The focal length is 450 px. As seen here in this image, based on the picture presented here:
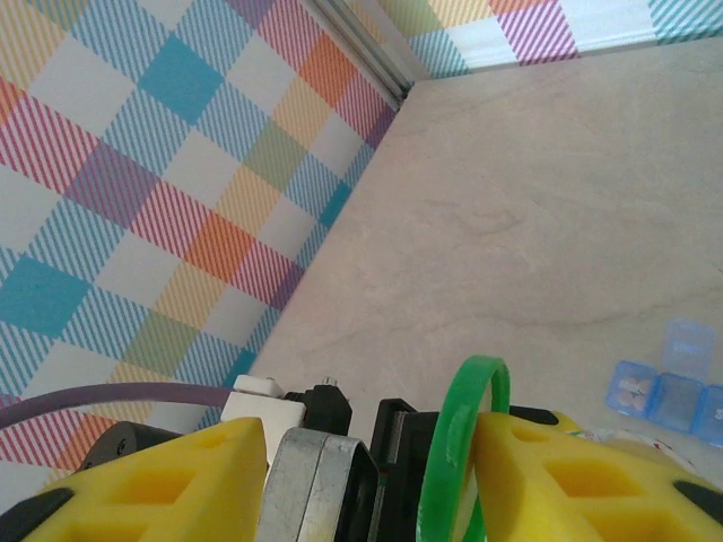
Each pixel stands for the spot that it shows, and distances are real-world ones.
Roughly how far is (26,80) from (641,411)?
2.315ft

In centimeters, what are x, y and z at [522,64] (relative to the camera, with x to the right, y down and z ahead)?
(23.3, -29.1, 61.8)

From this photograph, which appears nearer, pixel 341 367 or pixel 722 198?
pixel 722 198

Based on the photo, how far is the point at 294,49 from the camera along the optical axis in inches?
27.63

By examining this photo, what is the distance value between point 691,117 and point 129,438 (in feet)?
1.734

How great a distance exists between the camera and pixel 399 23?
682 millimetres

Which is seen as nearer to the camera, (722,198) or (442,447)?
(442,447)

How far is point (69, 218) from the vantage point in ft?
1.873

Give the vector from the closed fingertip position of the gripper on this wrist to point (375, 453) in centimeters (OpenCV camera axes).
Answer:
(0.7, 4.0, 9.2)

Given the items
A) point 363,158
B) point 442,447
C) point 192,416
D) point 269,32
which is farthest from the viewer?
point 363,158

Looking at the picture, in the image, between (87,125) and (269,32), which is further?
(269,32)

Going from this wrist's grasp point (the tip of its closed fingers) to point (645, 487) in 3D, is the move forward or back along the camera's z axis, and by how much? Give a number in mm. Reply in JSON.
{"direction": "back", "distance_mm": 31}

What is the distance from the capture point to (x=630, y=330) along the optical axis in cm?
37.4

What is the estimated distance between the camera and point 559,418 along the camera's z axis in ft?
0.540

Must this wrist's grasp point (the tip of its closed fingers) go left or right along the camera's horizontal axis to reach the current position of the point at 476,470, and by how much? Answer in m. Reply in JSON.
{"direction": "right", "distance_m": 0.023}

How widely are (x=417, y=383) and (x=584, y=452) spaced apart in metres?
0.430

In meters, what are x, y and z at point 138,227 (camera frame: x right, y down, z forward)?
(-0.308, -0.064, 0.624)

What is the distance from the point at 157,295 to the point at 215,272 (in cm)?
9.2

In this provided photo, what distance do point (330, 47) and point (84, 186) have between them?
1.449ft

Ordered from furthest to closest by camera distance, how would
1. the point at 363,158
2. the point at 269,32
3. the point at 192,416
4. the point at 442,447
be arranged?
1. the point at 363,158
2. the point at 192,416
3. the point at 269,32
4. the point at 442,447

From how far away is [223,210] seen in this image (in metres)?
0.693

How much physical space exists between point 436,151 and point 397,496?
56.1cm

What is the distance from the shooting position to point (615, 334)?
0.381 meters

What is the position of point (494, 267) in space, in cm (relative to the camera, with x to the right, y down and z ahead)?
(15.4, -0.6, 49.4)

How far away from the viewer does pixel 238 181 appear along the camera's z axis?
0.698m

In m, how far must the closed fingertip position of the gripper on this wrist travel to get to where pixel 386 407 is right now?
0.107

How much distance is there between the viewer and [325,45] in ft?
2.408
